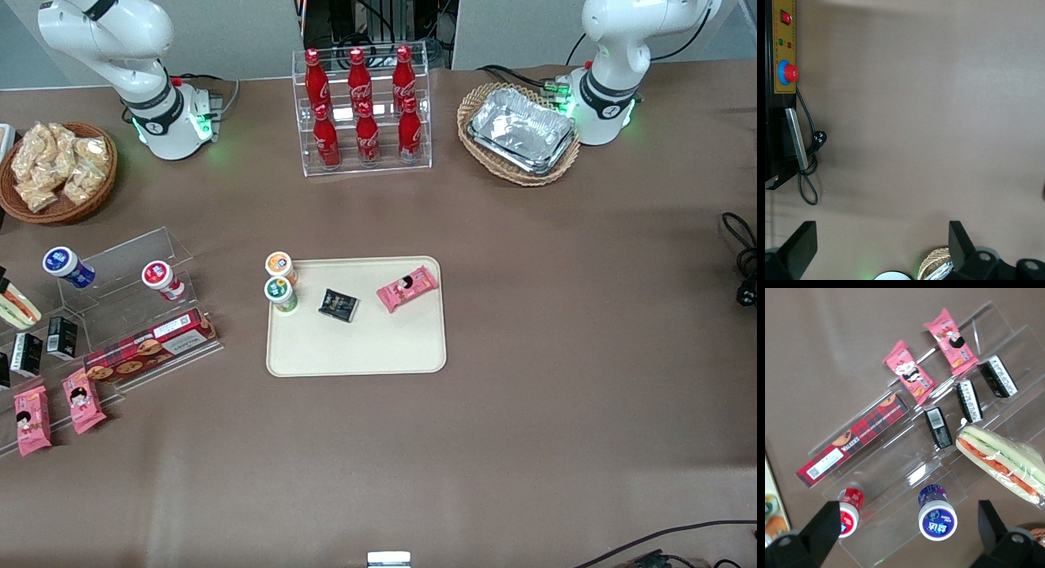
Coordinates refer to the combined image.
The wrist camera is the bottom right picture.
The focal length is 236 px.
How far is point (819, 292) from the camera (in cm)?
49.6
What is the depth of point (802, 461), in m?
0.538
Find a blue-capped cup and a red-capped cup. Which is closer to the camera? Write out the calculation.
Blue-capped cup: pixel (937, 517), depth ≈ 32.8 cm
Red-capped cup: pixel (849, 510), depth ≈ 38.4 cm
Depths: 32.8 < 38.4
Closer to the camera: blue-capped cup
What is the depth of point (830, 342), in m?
0.510
